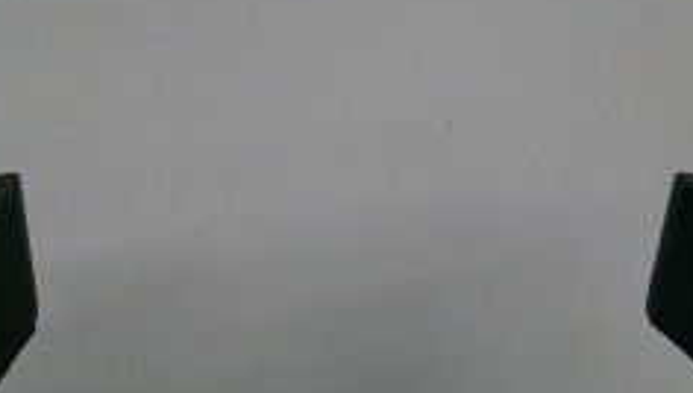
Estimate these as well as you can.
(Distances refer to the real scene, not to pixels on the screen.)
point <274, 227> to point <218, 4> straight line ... 8.3cm.
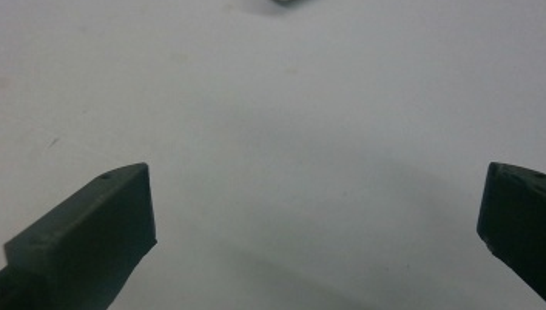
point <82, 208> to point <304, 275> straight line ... 8.3cm.
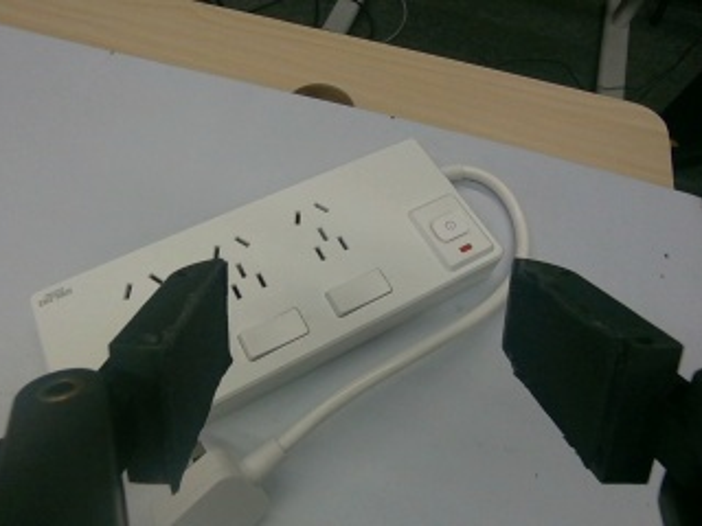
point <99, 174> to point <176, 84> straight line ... 8.4cm.
